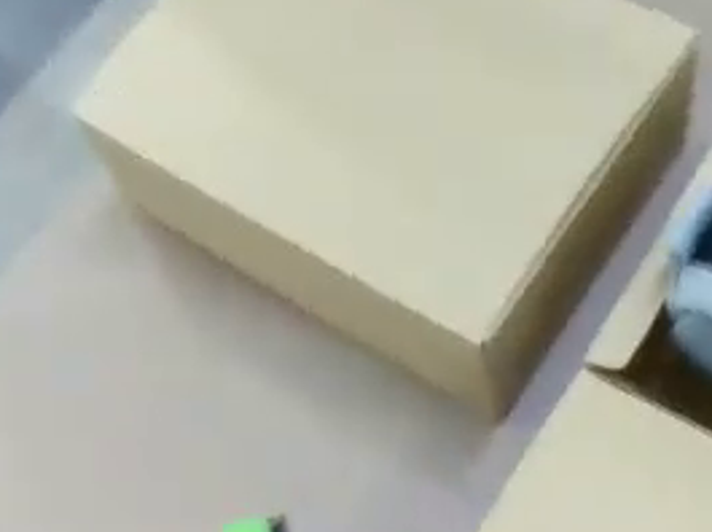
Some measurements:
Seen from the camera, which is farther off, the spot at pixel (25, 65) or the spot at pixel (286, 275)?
spot at pixel (25, 65)

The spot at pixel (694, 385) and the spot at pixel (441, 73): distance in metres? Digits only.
0.180

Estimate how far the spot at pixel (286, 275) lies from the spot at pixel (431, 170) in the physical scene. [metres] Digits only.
0.088

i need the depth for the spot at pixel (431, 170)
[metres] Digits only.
0.395

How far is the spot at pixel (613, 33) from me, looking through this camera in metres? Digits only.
0.412

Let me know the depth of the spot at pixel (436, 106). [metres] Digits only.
0.411

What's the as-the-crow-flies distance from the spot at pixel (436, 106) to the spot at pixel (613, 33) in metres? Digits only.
0.086

